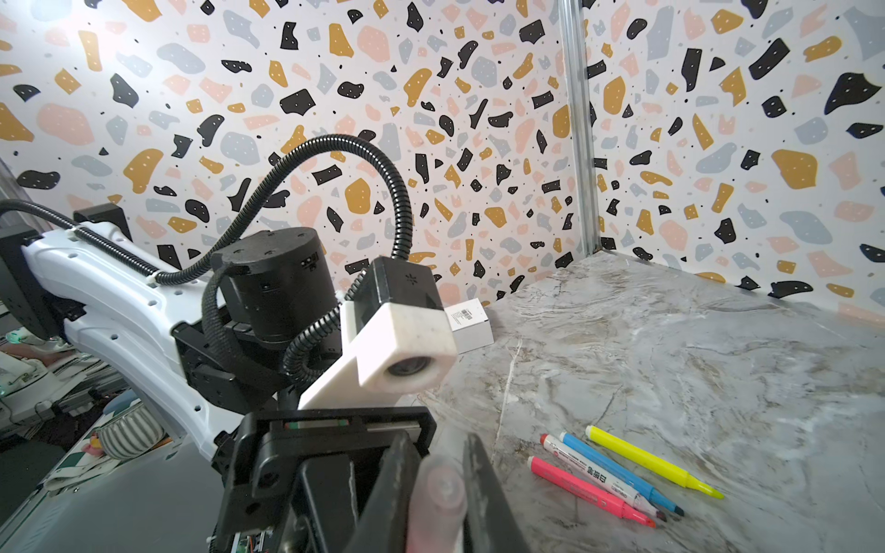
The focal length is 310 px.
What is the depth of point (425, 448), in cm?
17.8
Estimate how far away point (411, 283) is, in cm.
13.0
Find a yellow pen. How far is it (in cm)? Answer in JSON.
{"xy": [677, 475], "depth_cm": 30.8}
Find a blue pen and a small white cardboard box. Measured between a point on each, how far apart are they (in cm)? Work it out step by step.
Blue pen: pixel (567, 438), depth ≈ 36.9 cm
Small white cardboard box: pixel (468, 319), depth ≈ 58.6 cm
Offset in the image plane ≈ 14.1 cm
Depth offset = 58.6 - 36.9 = 21.7 cm
Total distance = √(offset in the image plane² + depth offset²) = √(14.1² + 21.7²) = 25.9 cm
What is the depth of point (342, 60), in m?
0.571
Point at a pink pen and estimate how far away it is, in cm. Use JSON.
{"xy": [569, 482], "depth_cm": 33.0}
